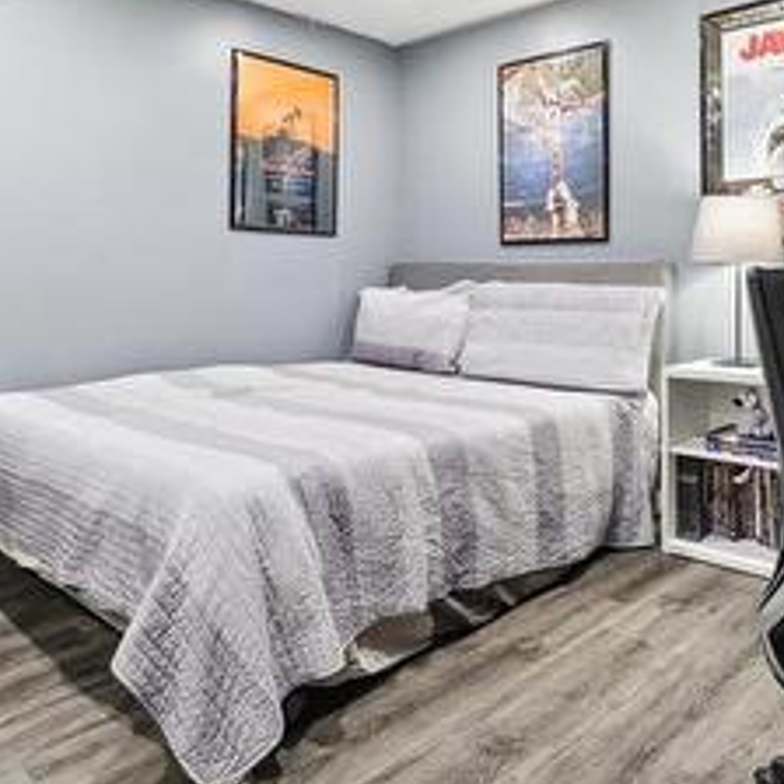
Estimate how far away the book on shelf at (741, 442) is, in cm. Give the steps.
Endpoints: (704, 438), (777, 451)
Real size ≈ 27.7 cm
Apparent size = sqrt((777 - 704)^2 + (451 - 438)^2) = 74 px
Focal length ≈ 770 px
Depth = focal length * real size / apparent size = 770 * 27.7 / 74 = 288.2 cm
